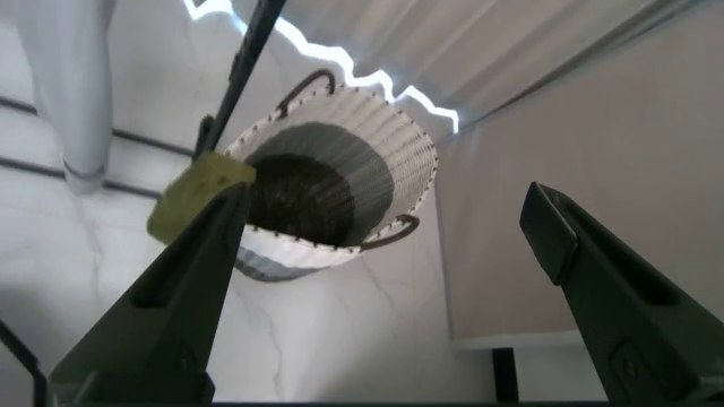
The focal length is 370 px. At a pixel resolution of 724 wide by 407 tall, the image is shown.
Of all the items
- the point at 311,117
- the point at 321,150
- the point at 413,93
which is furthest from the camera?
the point at 413,93

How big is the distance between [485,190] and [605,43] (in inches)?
24.28

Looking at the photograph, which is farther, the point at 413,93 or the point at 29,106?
the point at 413,93

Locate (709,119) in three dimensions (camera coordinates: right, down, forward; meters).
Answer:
(0.805, -0.189, 0.826)

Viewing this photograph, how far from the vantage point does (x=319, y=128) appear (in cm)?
85.8

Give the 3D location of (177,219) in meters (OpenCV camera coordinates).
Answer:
(-0.278, 0.027, 0.555)

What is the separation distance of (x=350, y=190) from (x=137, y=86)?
63.7 cm

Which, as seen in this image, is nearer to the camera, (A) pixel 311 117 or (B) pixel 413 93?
(A) pixel 311 117

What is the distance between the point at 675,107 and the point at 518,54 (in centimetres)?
54.6

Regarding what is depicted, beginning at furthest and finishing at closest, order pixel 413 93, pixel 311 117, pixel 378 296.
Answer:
pixel 413 93, pixel 378 296, pixel 311 117

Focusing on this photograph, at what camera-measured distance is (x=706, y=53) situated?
2.823 feet

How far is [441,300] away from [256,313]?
25.76 inches

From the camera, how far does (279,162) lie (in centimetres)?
95.8

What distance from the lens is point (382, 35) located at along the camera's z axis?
50.32 inches

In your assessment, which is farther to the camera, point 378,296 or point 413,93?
point 413,93

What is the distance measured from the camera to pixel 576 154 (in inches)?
41.61

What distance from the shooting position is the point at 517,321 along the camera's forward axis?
108.0cm

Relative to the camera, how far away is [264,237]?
602 millimetres

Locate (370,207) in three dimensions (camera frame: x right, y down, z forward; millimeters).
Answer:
(29, 14, 970)

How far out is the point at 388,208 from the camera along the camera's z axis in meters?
0.892

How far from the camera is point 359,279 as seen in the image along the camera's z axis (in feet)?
3.704

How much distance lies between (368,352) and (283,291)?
12.41 inches

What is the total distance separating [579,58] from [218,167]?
127.8 centimetres
